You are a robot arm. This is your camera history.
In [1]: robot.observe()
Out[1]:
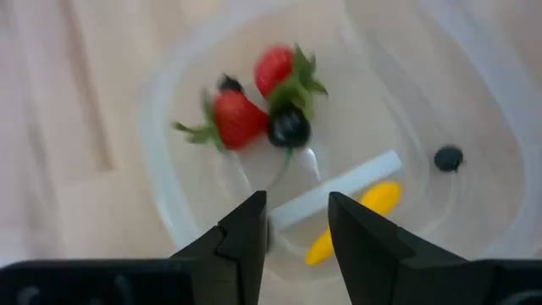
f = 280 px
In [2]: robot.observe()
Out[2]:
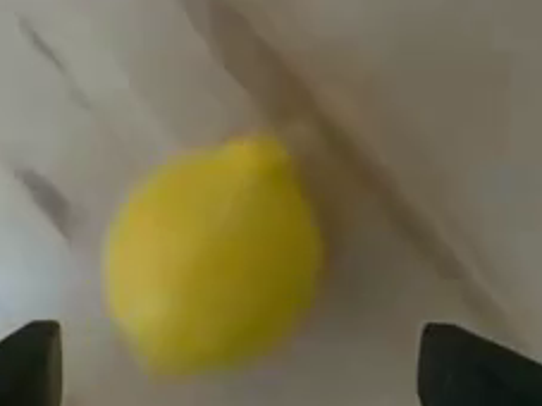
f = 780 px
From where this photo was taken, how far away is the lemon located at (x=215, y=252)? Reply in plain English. Somewhere near 6.1 inches.
